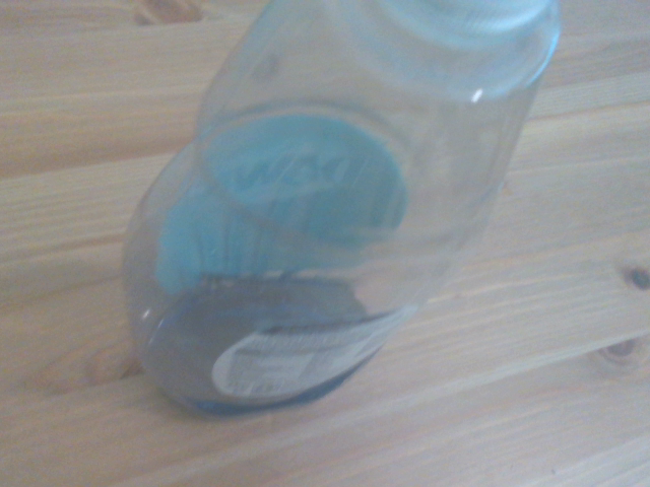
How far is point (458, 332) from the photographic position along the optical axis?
1.025 ft

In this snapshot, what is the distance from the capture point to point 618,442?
1.009 feet

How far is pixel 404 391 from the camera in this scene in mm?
294

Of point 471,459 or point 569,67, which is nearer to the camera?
point 471,459

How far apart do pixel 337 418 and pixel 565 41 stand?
29.8cm

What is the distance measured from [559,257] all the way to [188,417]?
0.22 metres

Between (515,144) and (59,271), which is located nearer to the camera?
(59,271)

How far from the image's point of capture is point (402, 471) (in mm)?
279

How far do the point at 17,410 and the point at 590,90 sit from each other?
0.37 metres

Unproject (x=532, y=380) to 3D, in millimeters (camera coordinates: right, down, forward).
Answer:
(106, 66, 311)

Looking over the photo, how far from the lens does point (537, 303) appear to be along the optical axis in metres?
0.33

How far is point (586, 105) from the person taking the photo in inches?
15.57

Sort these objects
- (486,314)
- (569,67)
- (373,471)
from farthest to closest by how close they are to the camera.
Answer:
(569,67) → (486,314) → (373,471)

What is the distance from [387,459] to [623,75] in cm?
30.3

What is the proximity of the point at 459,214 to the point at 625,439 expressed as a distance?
140 mm

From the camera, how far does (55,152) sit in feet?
1.00

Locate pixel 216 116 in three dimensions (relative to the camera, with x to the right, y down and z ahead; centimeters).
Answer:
(-5.6, -7.2, 33.0)

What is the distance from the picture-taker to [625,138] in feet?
1.28

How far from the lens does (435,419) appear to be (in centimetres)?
29.2

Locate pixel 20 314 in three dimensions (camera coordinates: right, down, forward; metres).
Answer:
(-0.131, 0.028, 0.270)

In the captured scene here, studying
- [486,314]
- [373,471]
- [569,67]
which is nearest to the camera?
[373,471]

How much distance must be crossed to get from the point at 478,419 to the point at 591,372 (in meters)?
0.07

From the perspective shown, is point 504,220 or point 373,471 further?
point 504,220
